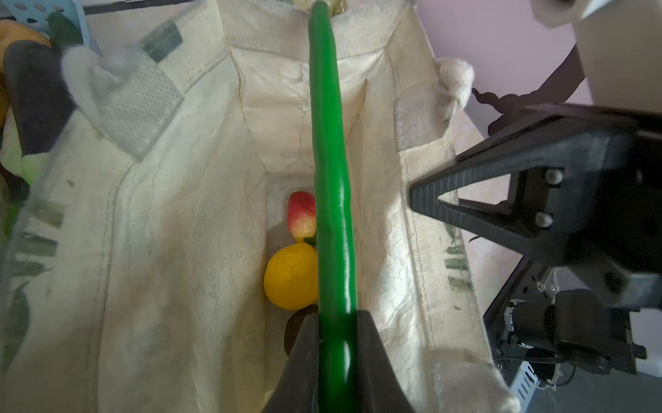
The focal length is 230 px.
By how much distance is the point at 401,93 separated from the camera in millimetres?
148

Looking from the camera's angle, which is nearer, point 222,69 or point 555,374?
point 222,69

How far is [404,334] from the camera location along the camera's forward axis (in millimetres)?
134

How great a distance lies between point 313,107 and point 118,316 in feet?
0.392

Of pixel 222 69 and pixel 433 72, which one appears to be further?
pixel 222 69

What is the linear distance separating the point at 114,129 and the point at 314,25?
100 mm

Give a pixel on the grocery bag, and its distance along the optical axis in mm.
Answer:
[160, 250], 125 mm

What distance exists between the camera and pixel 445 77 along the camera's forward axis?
0.407 feet

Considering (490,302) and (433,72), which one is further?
(490,302)

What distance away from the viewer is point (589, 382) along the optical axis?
0.418 meters

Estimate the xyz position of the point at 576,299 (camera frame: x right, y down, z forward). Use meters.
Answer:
(0.326, 0.131, 0.311)

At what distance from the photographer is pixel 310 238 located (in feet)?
0.854

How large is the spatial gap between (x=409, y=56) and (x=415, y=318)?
0.149 m

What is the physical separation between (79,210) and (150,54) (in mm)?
74

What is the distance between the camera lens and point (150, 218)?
0.416 ft

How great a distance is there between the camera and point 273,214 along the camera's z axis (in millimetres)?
309

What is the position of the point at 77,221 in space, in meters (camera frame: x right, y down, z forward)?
(-0.107, 0.010, 0.095)

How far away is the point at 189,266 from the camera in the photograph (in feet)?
0.483
